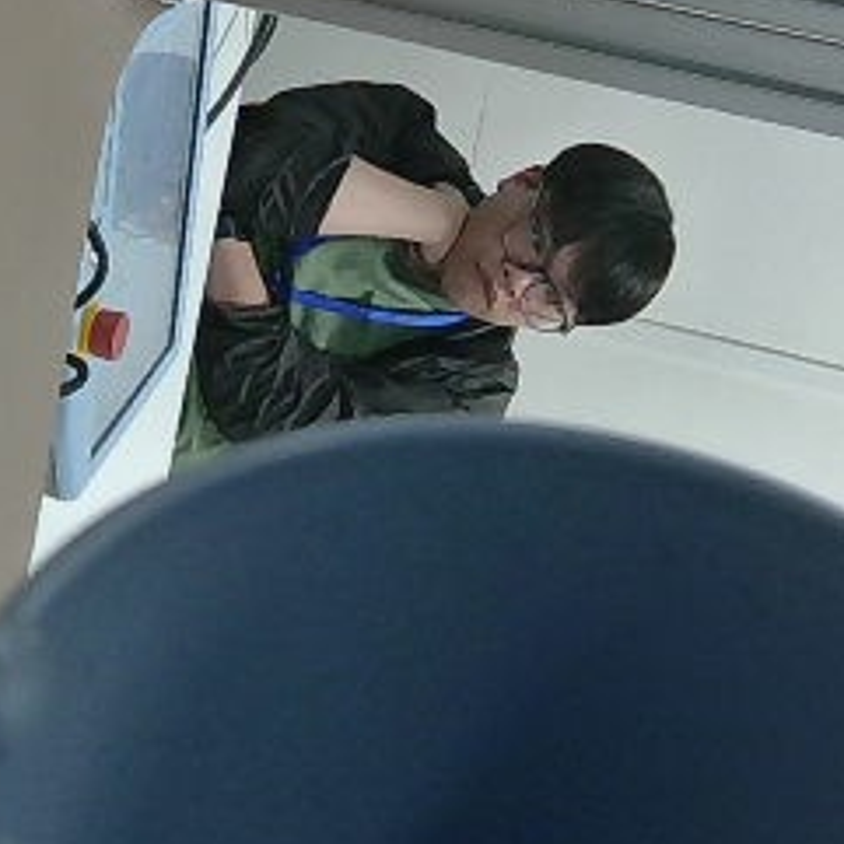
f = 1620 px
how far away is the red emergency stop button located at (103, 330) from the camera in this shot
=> It's 90.8 cm away.
